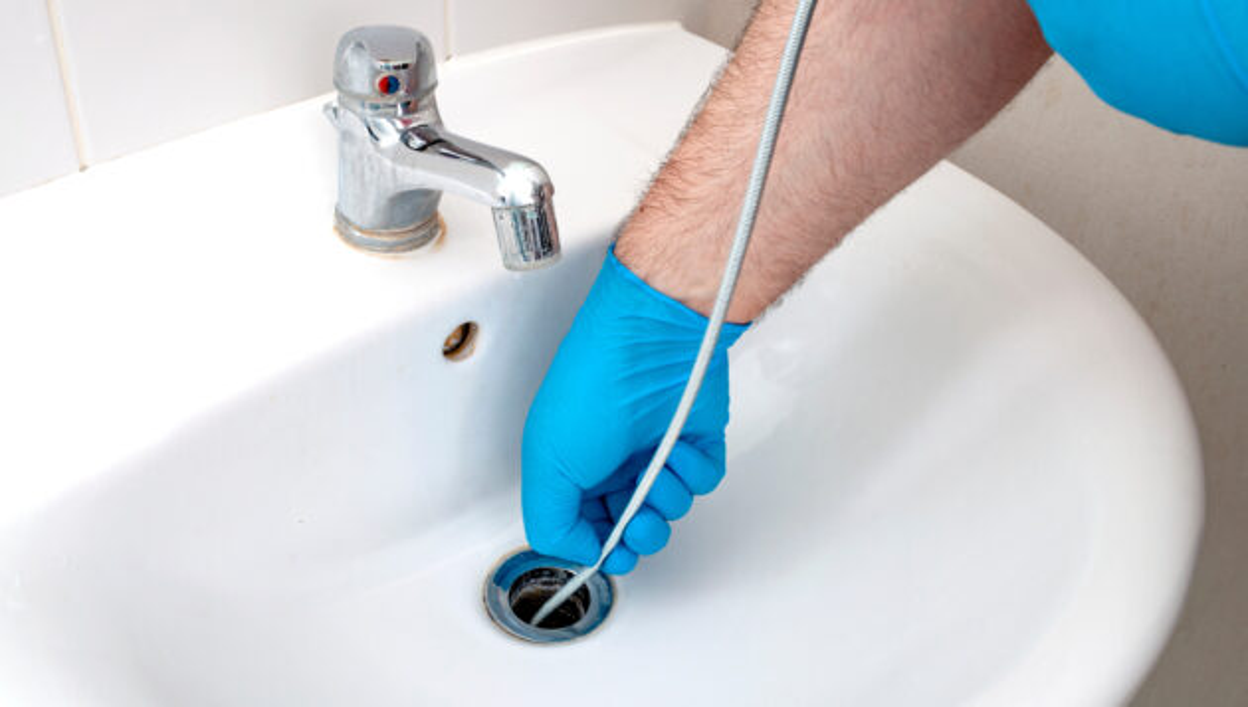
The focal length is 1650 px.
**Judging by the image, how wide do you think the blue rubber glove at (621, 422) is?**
roughly 0.097m

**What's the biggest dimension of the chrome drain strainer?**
roughly 0.065m

